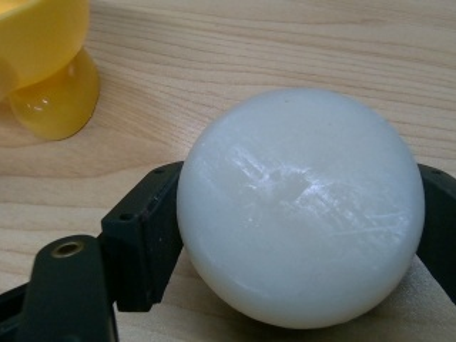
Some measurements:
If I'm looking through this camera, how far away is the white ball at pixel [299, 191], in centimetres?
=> 7.0 cm
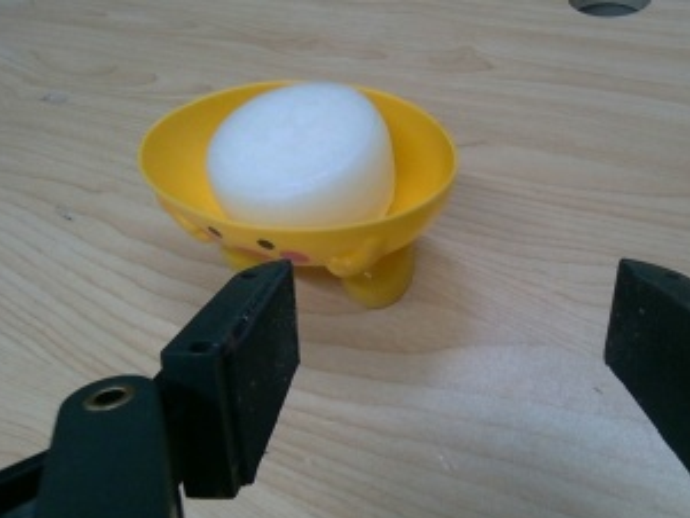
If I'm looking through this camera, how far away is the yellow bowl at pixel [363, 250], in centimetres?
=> 16.2 cm
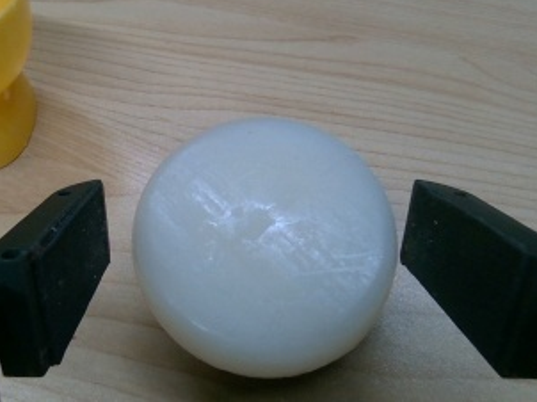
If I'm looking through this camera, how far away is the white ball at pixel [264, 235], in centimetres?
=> 8.6 cm
